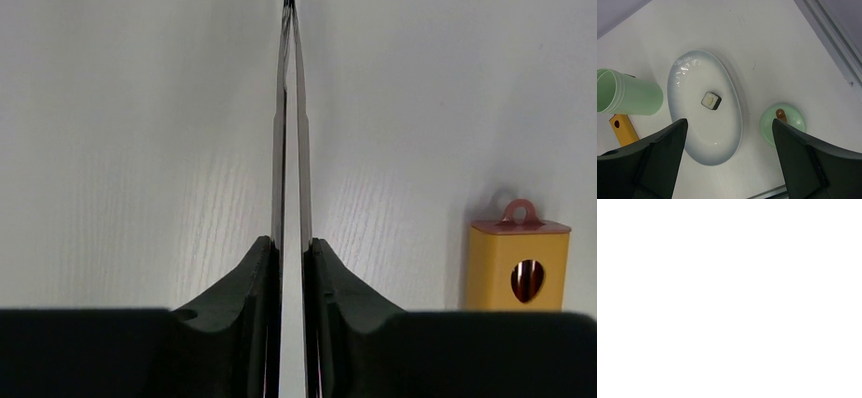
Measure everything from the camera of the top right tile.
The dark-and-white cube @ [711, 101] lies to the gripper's left.
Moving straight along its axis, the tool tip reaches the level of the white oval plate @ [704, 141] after 12 cm.
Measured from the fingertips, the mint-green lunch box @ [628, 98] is 34 cm away.
